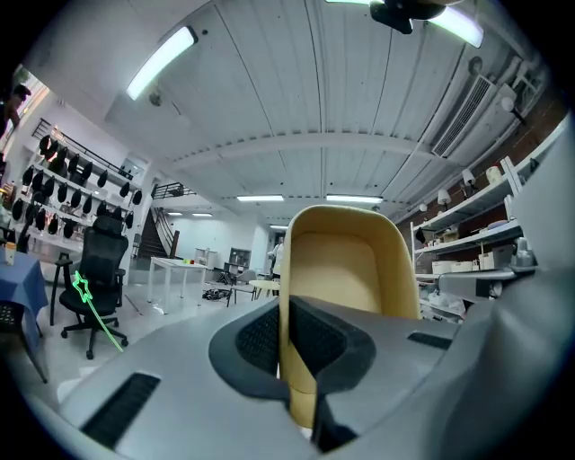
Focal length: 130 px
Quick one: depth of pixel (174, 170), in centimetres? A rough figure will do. 255 centimetres
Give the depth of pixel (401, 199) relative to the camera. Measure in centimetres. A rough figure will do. 301 centimetres
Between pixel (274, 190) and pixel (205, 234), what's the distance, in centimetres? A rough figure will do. 351 centimetres
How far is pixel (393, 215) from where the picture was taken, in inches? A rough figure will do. 151 inches
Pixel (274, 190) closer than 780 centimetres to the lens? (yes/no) yes
